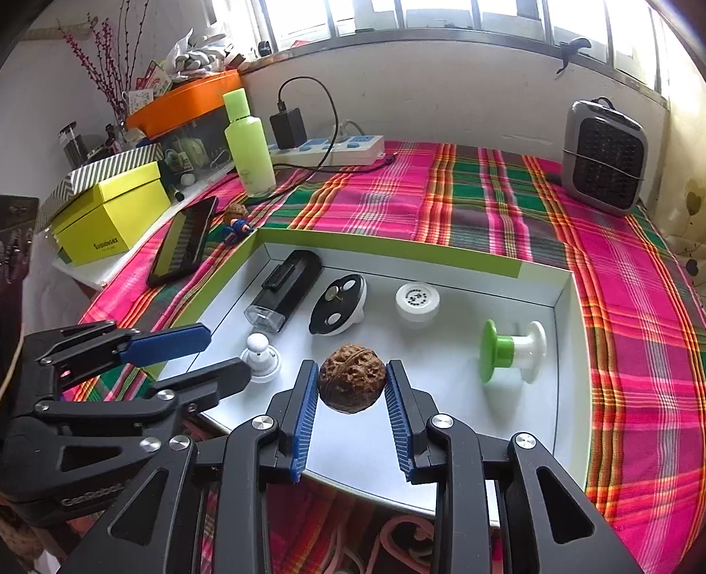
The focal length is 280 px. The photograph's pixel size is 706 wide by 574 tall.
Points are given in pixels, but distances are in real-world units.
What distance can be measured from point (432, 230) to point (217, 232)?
24.3 centimetres

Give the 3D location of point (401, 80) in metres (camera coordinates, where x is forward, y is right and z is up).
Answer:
(0.417, 0.093, 0.391)

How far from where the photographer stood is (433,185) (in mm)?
304

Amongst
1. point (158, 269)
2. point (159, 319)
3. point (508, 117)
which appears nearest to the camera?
point (159, 319)

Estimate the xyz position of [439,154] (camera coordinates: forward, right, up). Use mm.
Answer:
(376, 131, 201)

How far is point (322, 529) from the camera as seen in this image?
0.315 feet

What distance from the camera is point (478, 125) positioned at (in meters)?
0.426

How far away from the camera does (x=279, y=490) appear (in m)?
0.112

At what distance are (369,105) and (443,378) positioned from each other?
0.528m

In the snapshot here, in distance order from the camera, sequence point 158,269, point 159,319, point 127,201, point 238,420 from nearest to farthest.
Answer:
point 238,420
point 159,319
point 158,269
point 127,201

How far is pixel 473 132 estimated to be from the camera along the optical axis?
0.437 meters

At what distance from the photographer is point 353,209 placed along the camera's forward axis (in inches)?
11.16

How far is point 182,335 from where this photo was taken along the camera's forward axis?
13.9 centimetres

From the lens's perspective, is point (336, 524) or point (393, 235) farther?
point (393, 235)

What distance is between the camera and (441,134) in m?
0.466

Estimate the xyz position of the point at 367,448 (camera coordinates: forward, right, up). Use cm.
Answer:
(12.4, 0.7, -8.1)

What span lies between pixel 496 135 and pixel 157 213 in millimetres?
644

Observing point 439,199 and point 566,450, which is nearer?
point 566,450

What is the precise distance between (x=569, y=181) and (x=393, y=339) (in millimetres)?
302

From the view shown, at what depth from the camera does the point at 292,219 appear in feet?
0.947

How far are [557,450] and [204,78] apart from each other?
0.674 metres

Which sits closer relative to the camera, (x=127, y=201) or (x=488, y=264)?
(x=488, y=264)

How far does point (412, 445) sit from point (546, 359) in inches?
4.78
